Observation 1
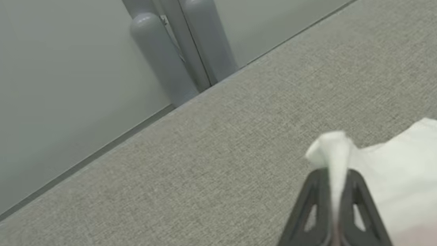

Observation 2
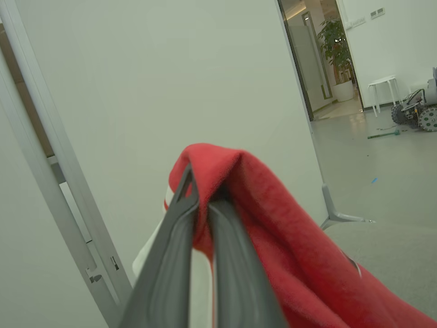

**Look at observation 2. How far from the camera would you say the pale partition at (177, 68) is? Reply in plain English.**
About 0.636 meters.

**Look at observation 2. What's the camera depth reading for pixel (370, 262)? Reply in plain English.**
Roughly 0.441 meters from the viewpoint.

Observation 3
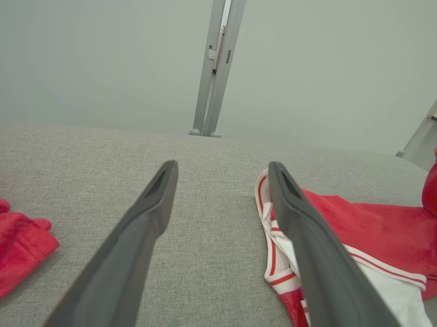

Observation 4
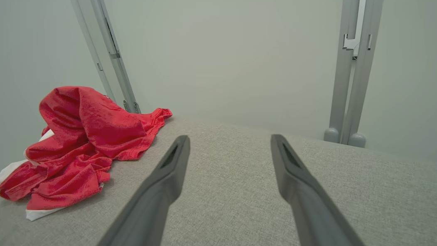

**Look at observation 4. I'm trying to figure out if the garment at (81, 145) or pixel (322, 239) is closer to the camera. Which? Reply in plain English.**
Pixel (322, 239) is in front.

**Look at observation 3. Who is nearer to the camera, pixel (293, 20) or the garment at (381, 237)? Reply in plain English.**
The garment at (381, 237), by the look of it.

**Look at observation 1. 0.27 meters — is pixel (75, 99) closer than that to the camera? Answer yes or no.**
no

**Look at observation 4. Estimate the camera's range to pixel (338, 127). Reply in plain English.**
Pixel (338, 127) sits about 0.615 meters away.

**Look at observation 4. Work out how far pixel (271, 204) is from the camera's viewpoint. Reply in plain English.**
0.233 meters from the camera.

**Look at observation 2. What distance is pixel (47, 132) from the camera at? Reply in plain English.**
Roughly 0.432 meters from the viewpoint.

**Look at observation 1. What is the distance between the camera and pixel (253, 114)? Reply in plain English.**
Estimated at 0.251 meters.

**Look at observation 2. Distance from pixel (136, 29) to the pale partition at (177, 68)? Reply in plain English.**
approx 0.149 meters

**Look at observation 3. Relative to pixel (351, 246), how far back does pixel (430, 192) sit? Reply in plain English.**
Pixel (430, 192) sits 0.072 meters further back.

